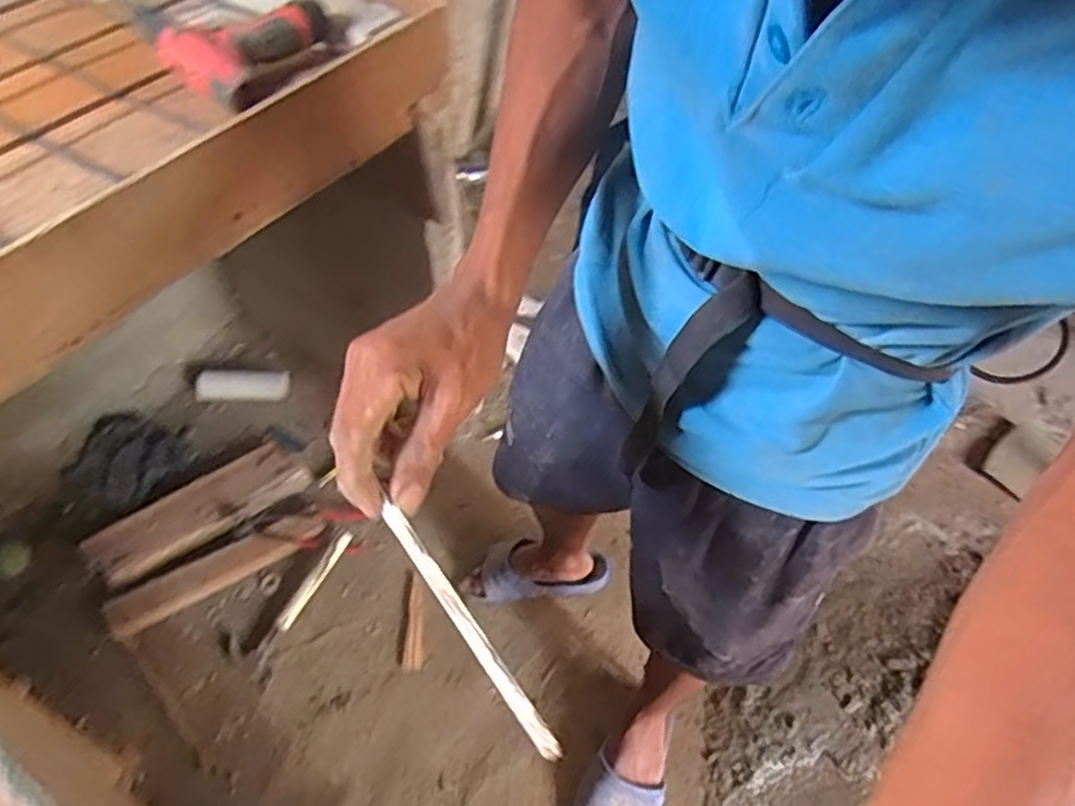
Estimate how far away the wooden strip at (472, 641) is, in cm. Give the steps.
Opposite edges: (384, 502), (557, 760)
Real size ≈ 15.3 cm
Size in the image = √((557 − 384)² + (760 − 502)²) = 311 px
Focal length ≈ 720 px
Distance from the camera = focal length × real size / size in the image = 720 × 15.3 / 311 = 35.4 cm
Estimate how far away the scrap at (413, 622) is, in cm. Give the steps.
Opposite edges: (417, 574), (411, 672)
Real size ≈ 17.2 cm
Size in the image = √((417 − 411)² + (672 − 574)²) = 98 px
Distance from the camera = focal length × real size / size in the image = 720 × 17.2 / 98 = 126.4 cm
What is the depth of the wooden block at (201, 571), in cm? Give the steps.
Opposite edges: (106, 625), (319, 518)
Real size ≈ 42.8 cm
Size in the image = √((319 − 106)² + (625 − 518)²) = 238 px
Distance from the camera = focal length × real size / size in the image = 720 × 42.8 / 238 = 129.5 cm
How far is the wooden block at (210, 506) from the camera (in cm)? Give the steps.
Opposite edges: (91, 568), (301, 458)
Real size ≈ 44.8 cm
Size in the image = √((301 − 91)² + (568 − 458)²) = 237 px
Distance from the camera = focal length × real size / size in the image = 720 × 44.8 / 237 = 136.1 cm
